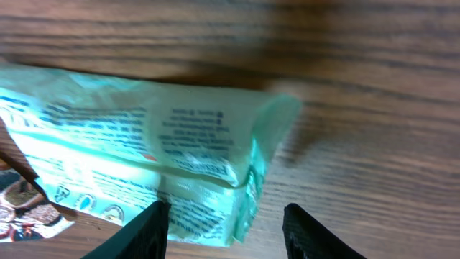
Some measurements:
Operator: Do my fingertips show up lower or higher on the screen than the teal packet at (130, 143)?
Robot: lower
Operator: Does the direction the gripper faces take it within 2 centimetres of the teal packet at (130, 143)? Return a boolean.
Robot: false
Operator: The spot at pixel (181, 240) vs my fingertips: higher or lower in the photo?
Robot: lower
